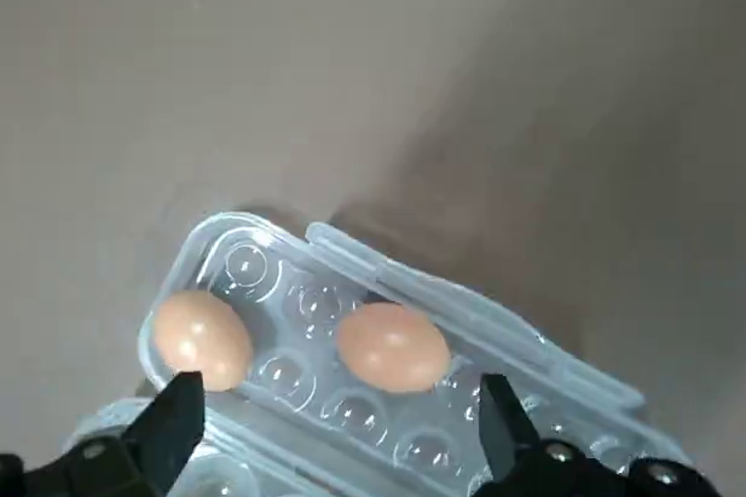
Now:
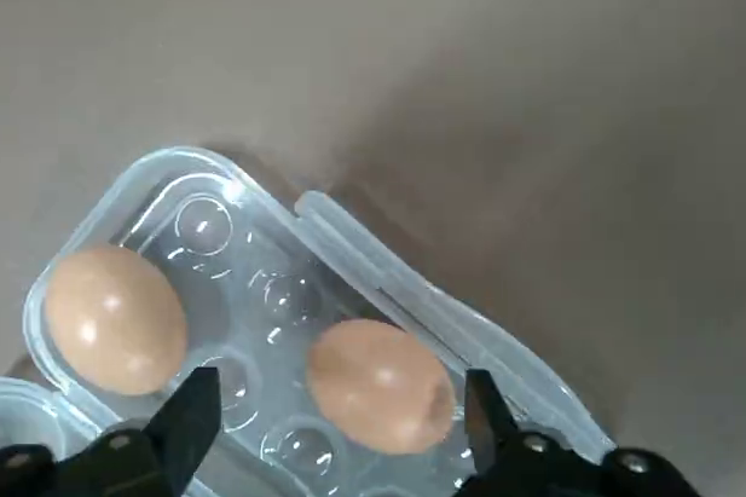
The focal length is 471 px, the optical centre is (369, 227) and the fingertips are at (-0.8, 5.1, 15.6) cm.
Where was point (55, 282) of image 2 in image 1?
[158, 321]
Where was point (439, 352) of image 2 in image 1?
[430, 315]
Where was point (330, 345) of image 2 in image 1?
[351, 326]
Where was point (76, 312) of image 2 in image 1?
[176, 339]
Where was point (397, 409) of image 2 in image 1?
[406, 359]
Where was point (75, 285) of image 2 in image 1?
[172, 321]
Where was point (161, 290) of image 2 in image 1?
[228, 315]
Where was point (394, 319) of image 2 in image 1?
[393, 300]
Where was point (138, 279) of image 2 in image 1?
[212, 310]
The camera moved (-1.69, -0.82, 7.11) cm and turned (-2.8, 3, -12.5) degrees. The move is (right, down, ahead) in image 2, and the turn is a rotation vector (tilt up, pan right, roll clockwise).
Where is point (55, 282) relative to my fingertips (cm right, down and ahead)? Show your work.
Match in image 1: (158, 321)
Lens distortion: small
With the camera's turn undone = (158, 321) rotated by (2.8, -3, 12.5) degrees = (116, 248)
Shift in x = 116 - 55 = 61 px
Pixels from centre = 116 - 369 = -253 px
Depth = (focal length * move right - pixels from centre * move ahead) / shift = (471 * (-1.69) - (-253) * 7.11) / 61 = (-795.99 - (-1798.83)) / 61 = 1002.84 / 61 = 16.4 cm
Right of the camera: about -11.1 cm
Down from the camera: about 1.9 cm
From the fingertips = (right, down, depth) - fingertips = (-11.1, 1.9, 16.4) - (-0.8, 5.1, 15.6) = (-10.3, -3.2, 0.8) cm
Is that point where the fingertips would close? no
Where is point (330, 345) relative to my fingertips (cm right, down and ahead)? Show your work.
Match in image 1: (351, 326)
Lens distortion: small
With the camera's turn undone = (351, 326) rotated by (2.8, -3, 12.5) degrees = (308, 294)
Shift in y = 294 - 345 = -51 px
Pixels from centre = 294 - 227 = 67 px
Depth = (focal length * move down - pixels from centre * move ahead) / shift = (471 * (-0.82) - 67 * 7.11) / (-51) = (-386.22 - 476.37) / (-51) = -862.59 / (-51) = 16.9 cm
Right of the camera = (x - centre x) * depth / focal length = (330 - 369) * 16.9 / 471 = -1.4 cm
Down from the camera = (y - centre y) * depth / focal length = (345 - 227) * 16.9 / 471 = 4.2 cm
From the fingertips = (right, down, depth) - fingertips = (-1.4, 4.2, 16.9) - (-0.8, 5.1, 15.6) = (-0.6, -0.9, 1.3) cm
Is that point where the fingertips would close? maybe
